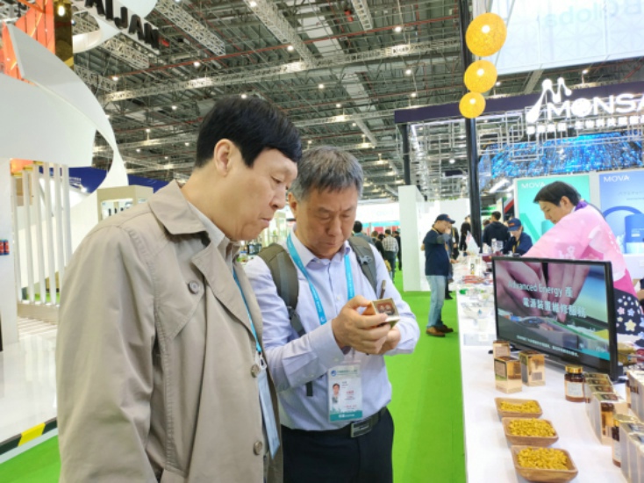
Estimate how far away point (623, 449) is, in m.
0.79
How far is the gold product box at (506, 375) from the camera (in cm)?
128.6
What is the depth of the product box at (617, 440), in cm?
84.2
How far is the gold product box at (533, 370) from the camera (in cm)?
132.9
